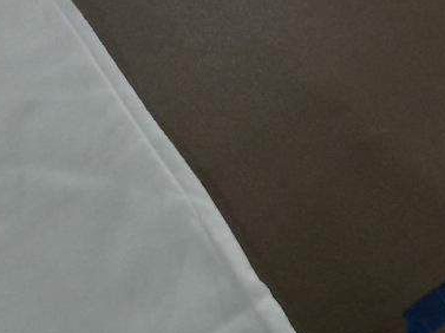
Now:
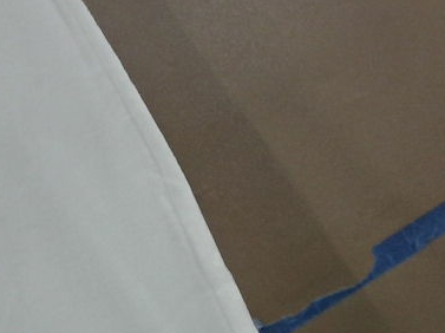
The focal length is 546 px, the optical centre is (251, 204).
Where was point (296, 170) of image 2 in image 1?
[310, 221]
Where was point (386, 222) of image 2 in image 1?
[418, 280]
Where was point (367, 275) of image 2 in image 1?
out of view
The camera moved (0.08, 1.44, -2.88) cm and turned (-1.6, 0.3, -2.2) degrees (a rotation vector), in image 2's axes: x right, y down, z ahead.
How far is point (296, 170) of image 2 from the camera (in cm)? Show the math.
Match in image 1: (310, 221)
Lens distortion: small
Without the rotation = (310, 221) rotated by (1.6, -0.3, 2.2) degrees = (307, 208)
Shift in y = 208 - 170 = 38 px
Pixels from centre = 208 - 204 = 4 px
Depth = (focal length * move down - pixels from centre * move ahead) / shift = (546 * 1.44 - 4 * (-2.88)) / 38 = (786.24 - (-11.52)) / 38 = 797.76 / 38 = 21.0 cm
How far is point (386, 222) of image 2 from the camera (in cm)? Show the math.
Match in image 1: (418, 280)
Lens distortion: small
Without the rotation = (418, 280) rotated by (1.6, -0.3, 2.2) degrees = (412, 271)
Shift in y = 271 - 222 = 49 px
Pixels from centre = 271 - 204 = 67 px
Depth = (focal length * move down - pixels from centre * move ahead) / shift = (546 * 1.44 - 67 * (-2.88)) / 49 = (786.24 - (-192.96)) / 49 = 979.2 / 49 = 20.0 cm
